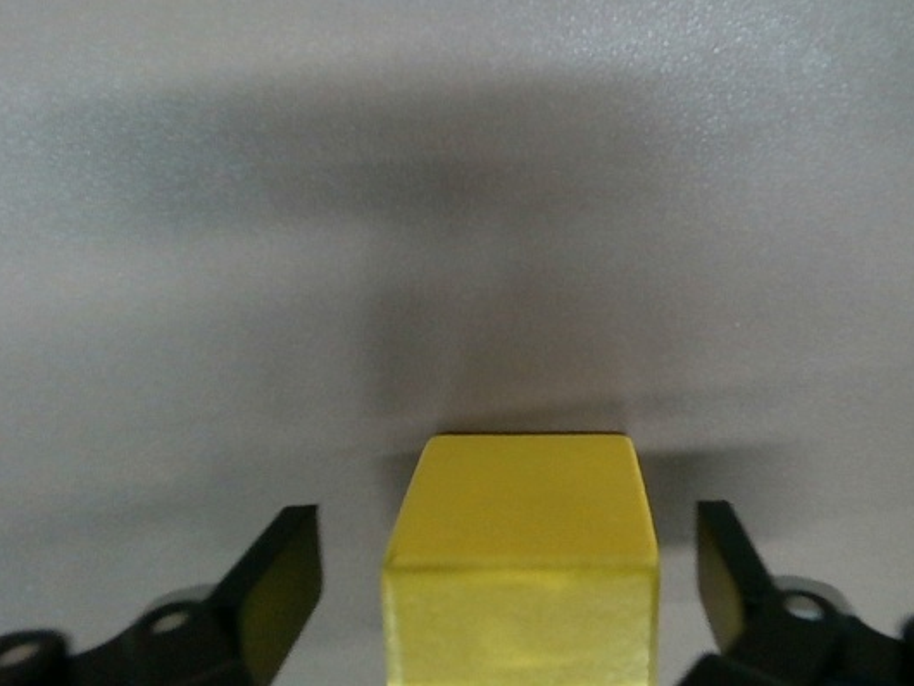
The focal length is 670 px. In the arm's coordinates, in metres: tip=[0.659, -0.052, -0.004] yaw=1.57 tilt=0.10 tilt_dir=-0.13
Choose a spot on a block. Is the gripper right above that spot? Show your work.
Block: at (519, 566)
Spot straight below the gripper: (508, 517)
Error right in the image ≈ 0.006 m
Error up in the image ≈ 0.019 m, after correcting for the viewing angle (in raw pixels, the point is below the landing spot)
Image right, in the arm's axes = (cos(yaw), sin(yaw)) = (cos(1.57), sin(1.57)) = (0.001, 1.000)
Image up, in the arm's axes = (-sin(yaw), cos(yaw)) = (-1.000, 0.001)
Move = error right * image right + error up * image up = 0.006 * (0.001, 1.000) + 0.019 * (-1.000, 0.001) = (-0.019, 0.006) m
New position = tip + move = (0.659, -0.052) + (-0.019, 0.006) = (0.640, -0.046) m
Distance to move = sqrt((-0.019)^2 + 0.006^2) = 0.01992 m
Lined up (within 0.02 m)? 0.01992 < 0.02, so yes
